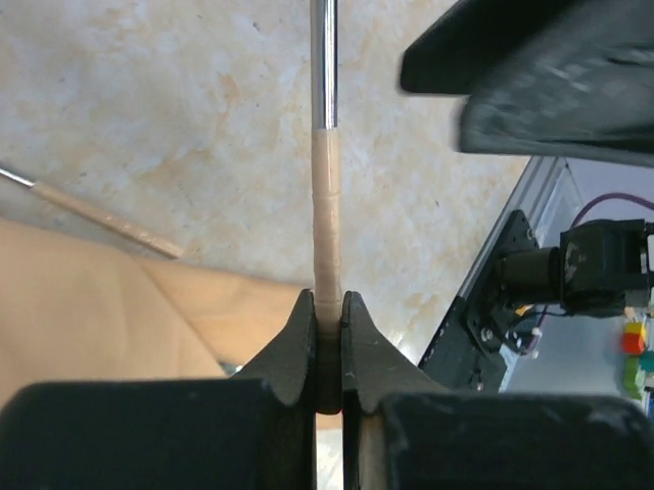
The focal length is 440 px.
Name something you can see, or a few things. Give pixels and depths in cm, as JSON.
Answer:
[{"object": "held utensil", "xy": [328, 184], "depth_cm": 10.5}]

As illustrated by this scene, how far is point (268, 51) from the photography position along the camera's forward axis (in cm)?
31.9

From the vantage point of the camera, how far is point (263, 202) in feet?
0.990

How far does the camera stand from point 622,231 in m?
0.398

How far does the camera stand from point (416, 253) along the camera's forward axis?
41.2 cm

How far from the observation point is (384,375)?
80 millimetres

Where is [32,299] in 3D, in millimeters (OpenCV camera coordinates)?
(-122, 23, 183)

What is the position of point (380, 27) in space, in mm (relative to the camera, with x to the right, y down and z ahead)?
(51, -205, 413)

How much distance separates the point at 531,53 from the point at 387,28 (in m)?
0.369

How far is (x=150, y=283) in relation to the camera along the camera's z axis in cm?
22.1

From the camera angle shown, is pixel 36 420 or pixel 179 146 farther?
pixel 179 146

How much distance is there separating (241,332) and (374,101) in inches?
9.47

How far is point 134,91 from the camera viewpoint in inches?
9.87

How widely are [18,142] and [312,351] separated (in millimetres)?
199

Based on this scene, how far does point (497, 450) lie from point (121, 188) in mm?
248

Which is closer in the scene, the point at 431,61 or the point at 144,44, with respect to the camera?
the point at 431,61

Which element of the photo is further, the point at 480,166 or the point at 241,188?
the point at 480,166

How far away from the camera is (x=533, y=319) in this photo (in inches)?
21.00
